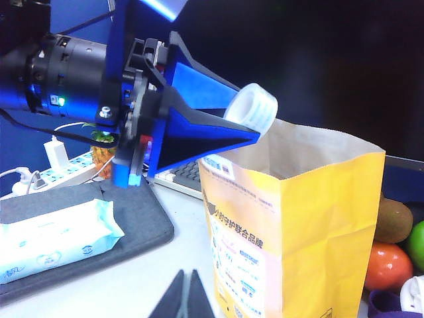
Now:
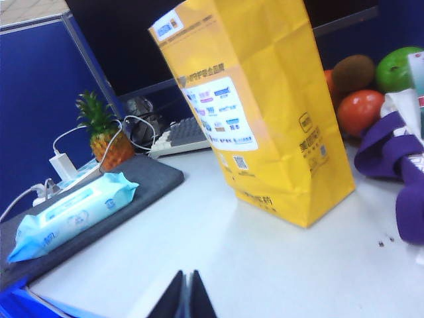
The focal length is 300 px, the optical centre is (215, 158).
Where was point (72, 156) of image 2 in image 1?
[68, 146]
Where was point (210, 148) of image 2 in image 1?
hidden
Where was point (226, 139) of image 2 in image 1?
[233, 290]
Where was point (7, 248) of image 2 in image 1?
out of view
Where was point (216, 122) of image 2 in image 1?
[229, 269]
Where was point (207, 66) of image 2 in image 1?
[243, 226]
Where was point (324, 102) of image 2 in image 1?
[354, 296]
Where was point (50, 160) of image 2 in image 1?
[45, 145]
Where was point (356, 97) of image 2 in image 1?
[381, 251]
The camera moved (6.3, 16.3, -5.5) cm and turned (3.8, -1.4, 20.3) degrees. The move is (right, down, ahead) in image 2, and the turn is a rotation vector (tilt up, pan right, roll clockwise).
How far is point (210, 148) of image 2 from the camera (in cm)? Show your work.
In image 1: hidden, so can't triangulate
Estimated depth ~ 73.2 cm
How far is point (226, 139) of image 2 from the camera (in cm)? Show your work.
In image 1: (233, 290)
Lens distortion: small
With the camera's turn undone = (233, 290) rotated by (-3.8, 1.4, -20.3) degrees = (291, 298)
Shift in y = 298 - 139 = 159 px
Pixels from centre = 298 - 158 = 140 px
Depth = (focal length * move down - pixels from centre * move ahead) / shift = (300 * 16.3 - 140 * (-5.5)) / 159 = (4890 - (-770)) / 159 = 5660 / 159 = 35.6 cm
